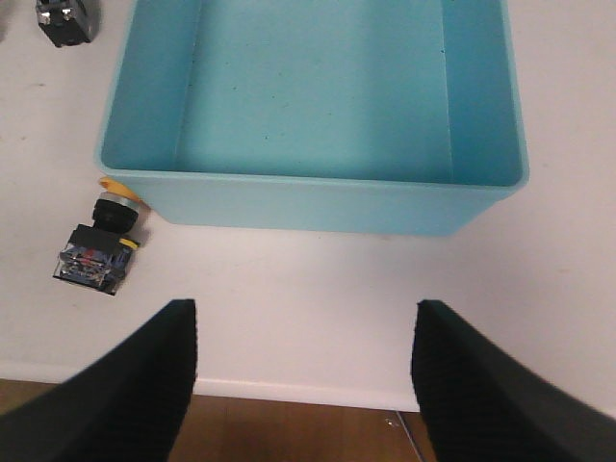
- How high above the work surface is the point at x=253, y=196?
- 7.2cm
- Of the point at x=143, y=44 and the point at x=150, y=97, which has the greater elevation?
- The point at x=143, y=44
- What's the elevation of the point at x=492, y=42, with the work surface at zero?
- 8.5cm
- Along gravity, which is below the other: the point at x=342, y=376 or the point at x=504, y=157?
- The point at x=342, y=376
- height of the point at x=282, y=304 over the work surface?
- 0.0cm
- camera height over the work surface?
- 34.1cm
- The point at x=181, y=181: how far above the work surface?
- 9.4cm
